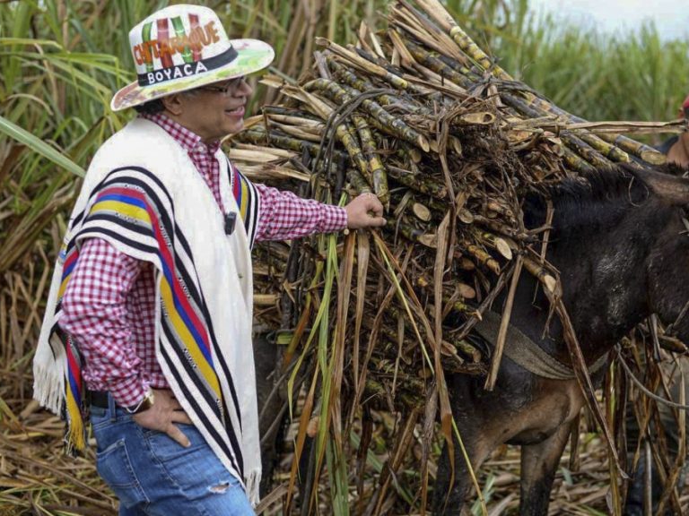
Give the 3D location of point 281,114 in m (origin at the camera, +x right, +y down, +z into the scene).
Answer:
(-0.28, -0.63, 4.07)

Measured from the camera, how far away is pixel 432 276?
3.35 m

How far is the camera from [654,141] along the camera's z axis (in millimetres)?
8947

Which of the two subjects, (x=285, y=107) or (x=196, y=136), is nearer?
(x=196, y=136)

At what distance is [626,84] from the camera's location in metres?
10.2

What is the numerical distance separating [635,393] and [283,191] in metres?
1.83

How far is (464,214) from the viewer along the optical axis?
3.26m

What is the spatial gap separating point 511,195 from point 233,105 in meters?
1.11

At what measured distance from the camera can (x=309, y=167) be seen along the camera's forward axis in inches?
147

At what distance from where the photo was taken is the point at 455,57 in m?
4.10

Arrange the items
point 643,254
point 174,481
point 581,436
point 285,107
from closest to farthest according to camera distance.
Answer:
point 174,481 → point 643,254 → point 285,107 → point 581,436

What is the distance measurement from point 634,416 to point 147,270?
2.96 meters

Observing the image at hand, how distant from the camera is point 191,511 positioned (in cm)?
255

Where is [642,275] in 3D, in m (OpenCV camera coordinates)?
(1.05, 0.06, 3.22)

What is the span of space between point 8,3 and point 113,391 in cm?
391

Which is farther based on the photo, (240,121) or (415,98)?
(415,98)

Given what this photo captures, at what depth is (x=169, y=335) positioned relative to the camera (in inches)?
99.5

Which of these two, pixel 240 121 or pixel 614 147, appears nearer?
pixel 240 121

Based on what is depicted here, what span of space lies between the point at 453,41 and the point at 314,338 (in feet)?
5.09

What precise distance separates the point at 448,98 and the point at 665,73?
22.4 ft

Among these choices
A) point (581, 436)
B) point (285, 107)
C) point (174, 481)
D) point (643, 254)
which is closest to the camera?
point (174, 481)

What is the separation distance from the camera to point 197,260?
255 cm

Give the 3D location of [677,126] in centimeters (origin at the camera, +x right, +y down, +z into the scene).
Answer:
(125, -49, 343)
